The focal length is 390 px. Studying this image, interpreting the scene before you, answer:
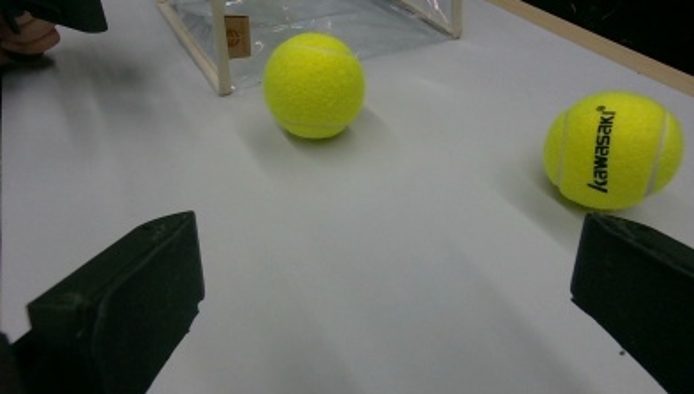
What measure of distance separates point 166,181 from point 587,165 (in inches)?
9.52

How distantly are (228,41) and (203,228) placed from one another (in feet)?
0.491

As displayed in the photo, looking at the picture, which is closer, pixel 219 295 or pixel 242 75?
pixel 219 295

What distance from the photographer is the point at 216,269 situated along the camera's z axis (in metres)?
0.197

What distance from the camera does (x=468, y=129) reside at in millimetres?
285

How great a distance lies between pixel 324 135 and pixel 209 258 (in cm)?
10.7

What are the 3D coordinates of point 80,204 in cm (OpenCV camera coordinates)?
(-15.4, 0.4, 22.4)

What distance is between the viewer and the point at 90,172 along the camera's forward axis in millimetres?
242

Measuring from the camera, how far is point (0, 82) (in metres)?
0.313

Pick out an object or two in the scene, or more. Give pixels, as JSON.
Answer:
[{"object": "clear plastic bag", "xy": [316, 7]}]

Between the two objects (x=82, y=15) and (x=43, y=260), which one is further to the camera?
(x=82, y=15)

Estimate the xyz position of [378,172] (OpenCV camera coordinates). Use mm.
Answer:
(21, -16, 251)

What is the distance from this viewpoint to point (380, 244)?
210 mm

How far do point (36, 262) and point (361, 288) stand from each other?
0.165 metres

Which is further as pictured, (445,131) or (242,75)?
(242,75)

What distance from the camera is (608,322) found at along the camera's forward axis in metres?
0.078

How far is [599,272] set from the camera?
0.263 ft

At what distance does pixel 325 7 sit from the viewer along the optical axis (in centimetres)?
43.9
